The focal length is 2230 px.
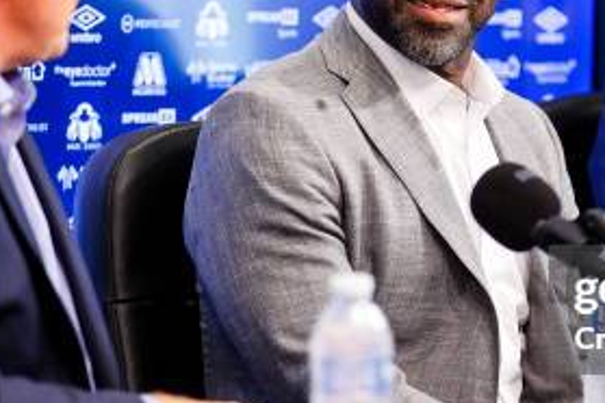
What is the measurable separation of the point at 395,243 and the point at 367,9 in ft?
1.72

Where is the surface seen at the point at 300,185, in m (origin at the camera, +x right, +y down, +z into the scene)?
(0.00, -0.03, 3.57)

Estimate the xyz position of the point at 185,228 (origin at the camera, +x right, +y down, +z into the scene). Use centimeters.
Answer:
(-19, 4, 368)

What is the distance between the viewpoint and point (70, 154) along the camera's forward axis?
21.0ft

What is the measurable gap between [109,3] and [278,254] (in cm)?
305

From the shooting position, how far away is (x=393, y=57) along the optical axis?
389 centimetres

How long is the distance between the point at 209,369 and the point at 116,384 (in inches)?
29.2

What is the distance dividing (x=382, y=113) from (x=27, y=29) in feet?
3.49

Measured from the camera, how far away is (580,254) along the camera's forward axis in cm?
280

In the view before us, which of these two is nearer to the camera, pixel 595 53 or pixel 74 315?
pixel 74 315

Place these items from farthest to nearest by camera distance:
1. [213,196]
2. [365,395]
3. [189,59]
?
[189,59]
[213,196]
[365,395]

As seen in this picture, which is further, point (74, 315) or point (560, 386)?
point (560, 386)

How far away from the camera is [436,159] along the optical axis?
12.3ft

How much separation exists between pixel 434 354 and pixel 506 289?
0.70 feet

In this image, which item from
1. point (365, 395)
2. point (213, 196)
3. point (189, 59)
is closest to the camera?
point (365, 395)

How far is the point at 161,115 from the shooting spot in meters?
6.55

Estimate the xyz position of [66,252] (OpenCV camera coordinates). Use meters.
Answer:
(-0.31, 0.07, 2.99)

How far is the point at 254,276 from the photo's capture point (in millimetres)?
3518

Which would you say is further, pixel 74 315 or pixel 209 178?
pixel 209 178

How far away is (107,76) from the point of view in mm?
6475

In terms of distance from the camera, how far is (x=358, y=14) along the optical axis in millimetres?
3956

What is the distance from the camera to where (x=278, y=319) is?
3.49 meters

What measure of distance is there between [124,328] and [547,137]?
915mm
